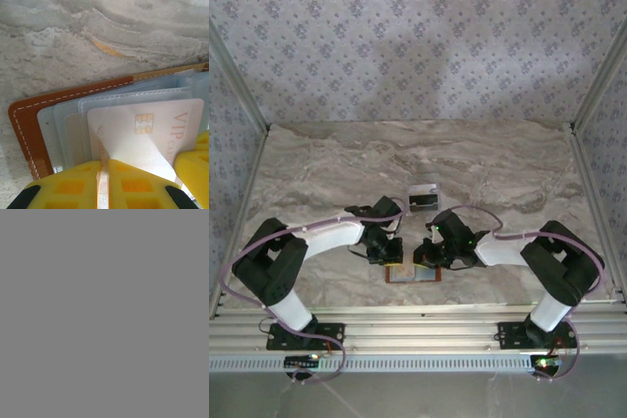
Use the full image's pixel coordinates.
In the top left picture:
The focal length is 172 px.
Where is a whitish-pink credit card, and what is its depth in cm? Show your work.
Pixel: (149, 126)
Opposite edges: (91, 146), (195, 139)
Size in the image = sqrt((195 - 91)**2 + (146 - 139)**2) = 104 px
True size ~ 5.4 cm
Depth = focal length * true size / size in the image = 172 * 5.4 / 104 = 8.9 cm
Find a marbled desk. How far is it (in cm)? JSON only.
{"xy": [24, 52], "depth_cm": 6.4}
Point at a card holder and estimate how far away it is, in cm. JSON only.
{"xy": [28, 126], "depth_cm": 7.5}
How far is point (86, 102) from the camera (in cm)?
7.4
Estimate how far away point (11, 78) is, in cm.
6.7
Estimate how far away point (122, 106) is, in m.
0.077
